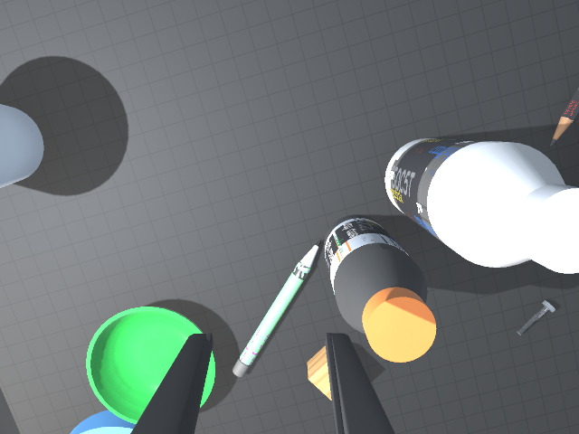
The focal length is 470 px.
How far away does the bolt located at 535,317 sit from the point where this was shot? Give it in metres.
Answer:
The bolt located at 535,317 sits about 0.357 m away.
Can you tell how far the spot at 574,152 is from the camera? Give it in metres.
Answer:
Close to 0.340 m.
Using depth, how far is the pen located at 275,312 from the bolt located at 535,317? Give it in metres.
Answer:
It's about 0.196 m.
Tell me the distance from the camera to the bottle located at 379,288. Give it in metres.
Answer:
It's 0.220 m away.
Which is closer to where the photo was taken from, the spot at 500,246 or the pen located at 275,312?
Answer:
The spot at 500,246 is closer.
